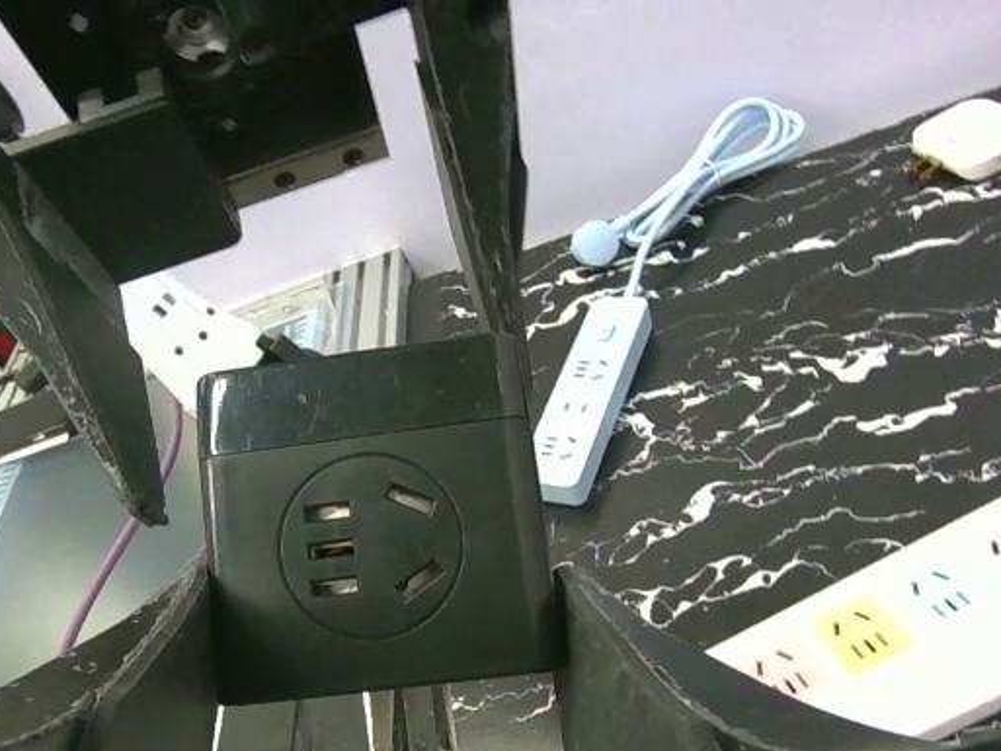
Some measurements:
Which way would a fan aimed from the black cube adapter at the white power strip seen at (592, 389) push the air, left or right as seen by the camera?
Right
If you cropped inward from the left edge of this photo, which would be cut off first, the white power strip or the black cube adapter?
The black cube adapter
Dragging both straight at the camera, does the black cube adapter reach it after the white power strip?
No
